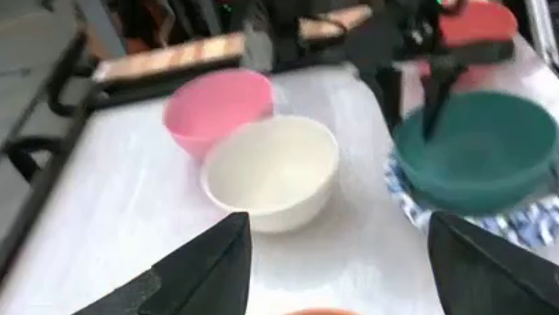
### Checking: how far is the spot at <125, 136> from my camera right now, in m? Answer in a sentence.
Measured from the camera, the spot at <125, 136> is 0.746 metres away.

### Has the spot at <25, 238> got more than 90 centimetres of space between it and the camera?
no

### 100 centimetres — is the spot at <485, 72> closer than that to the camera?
yes

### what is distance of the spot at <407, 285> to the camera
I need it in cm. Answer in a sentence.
Relative to the camera, the spot at <407, 285> sits at a depth of 42.3 centimetres.

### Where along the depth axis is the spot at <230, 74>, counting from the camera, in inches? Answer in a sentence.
Relative to the camera, the spot at <230, 74> sits at a depth of 25.7 inches.

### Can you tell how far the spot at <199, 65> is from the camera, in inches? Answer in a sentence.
The camera is separated from the spot at <199, 65> by 33.8 inches.

